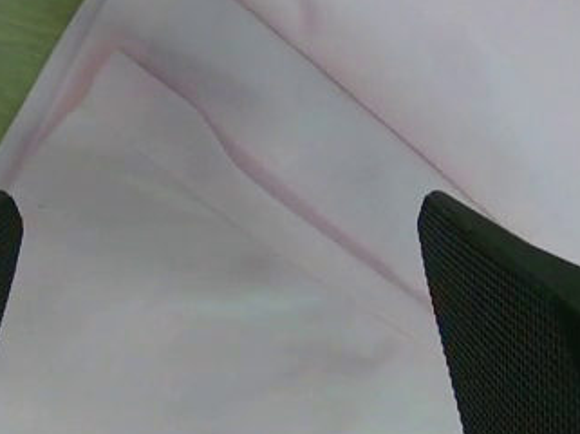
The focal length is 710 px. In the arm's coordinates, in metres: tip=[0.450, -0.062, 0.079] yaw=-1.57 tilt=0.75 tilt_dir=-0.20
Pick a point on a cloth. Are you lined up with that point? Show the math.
Cloth: at (371, 2)
Going straight down, the gripper lands at: (186, 155)
Error right in the image ~ 0.055 m
Error up in the image ~ 0.044 m
Image right, in the arm's axes = (cos(yaw), sin(yaw)) = (cos(-1.57), sin(-1.57)) = (0.001, -1.000)
Image up, in the arm's axes = (-sin(yaw), cos(yaw)) = (1.000, 0.001)
Move = error right * image right + error up * image up = 0.055 * (0.001, -1.000) + 0.044 * (1.000, 0.001) = (0.044, -0.055) m
Goal = tip + move = (0.450, -0.062) + (0.044, -0.055) = (0.494, -0.117) m
Length of the move = sqrt(0.044**2 + (-0.055)**2) = 0.070 m
Lined up (within 0.02 m)? 0.070 >= 0.02, so no
